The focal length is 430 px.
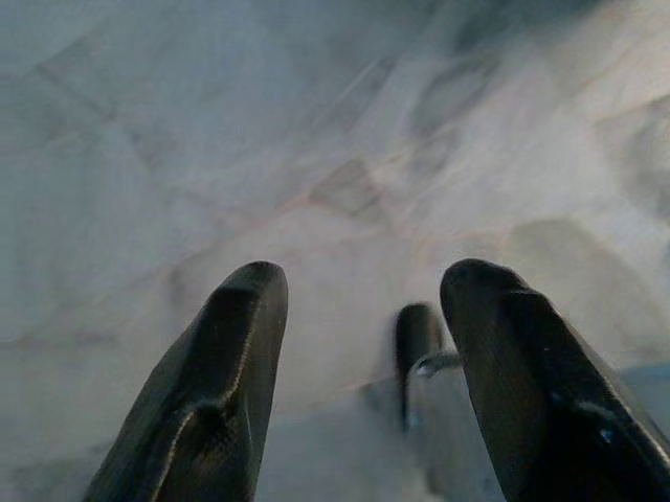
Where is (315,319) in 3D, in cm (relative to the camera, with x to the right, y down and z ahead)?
(-3.7, 10.4, 64.0)

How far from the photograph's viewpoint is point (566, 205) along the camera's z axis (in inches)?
25.19

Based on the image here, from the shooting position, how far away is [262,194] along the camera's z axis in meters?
0.649

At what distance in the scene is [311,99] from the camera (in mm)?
658

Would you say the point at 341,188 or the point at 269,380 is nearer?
the point at 269,380

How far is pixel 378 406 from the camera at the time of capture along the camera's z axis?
2.068ft

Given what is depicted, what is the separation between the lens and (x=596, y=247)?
2.086ft

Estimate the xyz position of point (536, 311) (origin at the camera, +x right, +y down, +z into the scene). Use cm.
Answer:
(3.3, 1.0, 7.1)

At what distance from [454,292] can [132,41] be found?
0.895 metres

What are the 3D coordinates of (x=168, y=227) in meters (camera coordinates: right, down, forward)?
(-0.264, -0.035, 0.652)

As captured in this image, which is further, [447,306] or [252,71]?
[252,71]

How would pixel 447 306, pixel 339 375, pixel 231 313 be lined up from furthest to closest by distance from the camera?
1. pixel 339 375
2. pixel 447 306
3. pixel 231 313

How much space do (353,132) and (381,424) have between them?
1.442 ft

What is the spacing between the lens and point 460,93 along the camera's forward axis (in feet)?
2.152

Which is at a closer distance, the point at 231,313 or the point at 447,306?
the point at 231,313

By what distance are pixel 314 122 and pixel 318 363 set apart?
14.36 inches

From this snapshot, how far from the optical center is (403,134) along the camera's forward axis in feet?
2.138

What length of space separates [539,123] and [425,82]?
0.186 metres

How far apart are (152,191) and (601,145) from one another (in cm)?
69.3

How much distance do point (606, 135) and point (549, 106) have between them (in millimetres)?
97

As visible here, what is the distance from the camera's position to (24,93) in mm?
815

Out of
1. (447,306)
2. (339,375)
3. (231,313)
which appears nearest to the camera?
(231,313)

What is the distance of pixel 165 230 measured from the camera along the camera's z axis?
65.2cm
